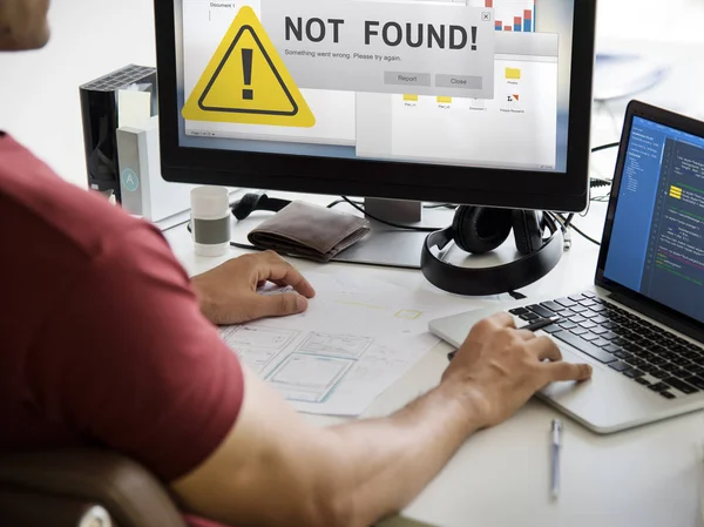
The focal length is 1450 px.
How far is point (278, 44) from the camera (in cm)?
179.8
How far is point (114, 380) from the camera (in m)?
1.237
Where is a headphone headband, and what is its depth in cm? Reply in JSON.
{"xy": [492, 274], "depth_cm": 176.5}
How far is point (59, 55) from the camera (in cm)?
250.1
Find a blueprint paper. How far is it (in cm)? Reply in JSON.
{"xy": [338, 343], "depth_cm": 166.0}
